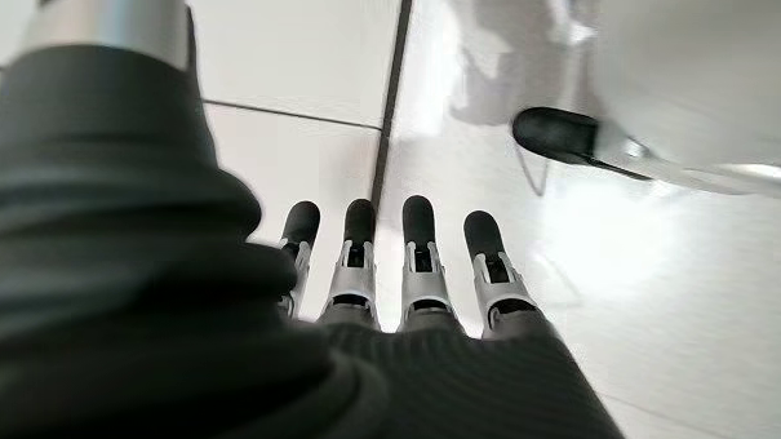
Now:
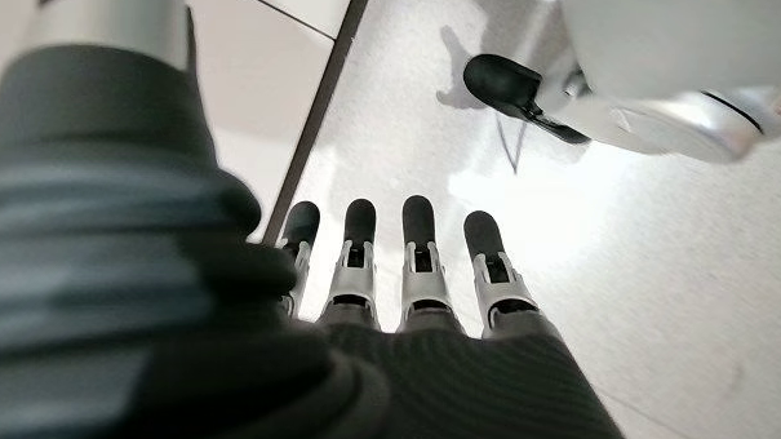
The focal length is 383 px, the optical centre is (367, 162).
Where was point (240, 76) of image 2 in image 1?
[304, 187]
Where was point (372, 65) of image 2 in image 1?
[418, 141]
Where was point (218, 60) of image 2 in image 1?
[284, 179]
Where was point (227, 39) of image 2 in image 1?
[289, 159]
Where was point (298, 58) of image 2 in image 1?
[351, 155]
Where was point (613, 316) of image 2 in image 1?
[749, 363]
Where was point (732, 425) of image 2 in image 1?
out of view
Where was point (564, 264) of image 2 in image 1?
[677, 312]
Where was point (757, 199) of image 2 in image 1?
out of view
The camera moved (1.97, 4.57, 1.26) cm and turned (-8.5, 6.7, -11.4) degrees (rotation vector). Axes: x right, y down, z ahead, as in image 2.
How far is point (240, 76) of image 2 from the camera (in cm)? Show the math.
In image 1: (304, 187)
Lens distortion: small
Corrected for the turn = (304, 187) rotated by (8.5, -6.7, 11.4) degrees = (259, 112)
Disparity in y = 112 - 76 = 36 px
Pixels from centre = 112 - 162 = -50 px
Depth = (focal length * move down - pixels from centre * move ahead) / disparity = (383 * 4.57 - (-50) * 1.26) / 36 = (1750.31 - (-63)) / 36 = 1813.31 / 36 = 50.4 cm
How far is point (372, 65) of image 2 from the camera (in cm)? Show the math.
In image 1: (418, 141)
Lens distortion: small
Corrected for the turn = (418, 141) rotated by (8.5, -6.7, 11.4) degrees = (382, 90)
Disparity in y = 90 - 65 = 25 px
Pixels from centre = 90 - 162 = -72 px
Depth = (focal length * move down - pixels from centre * move ahead) / disparity = (383 * 4.57 - (-72) * 1.26) / 25 = (1750.31 - (-90.72)) / 25 = 1841.03 / 25 = 73.6 cm
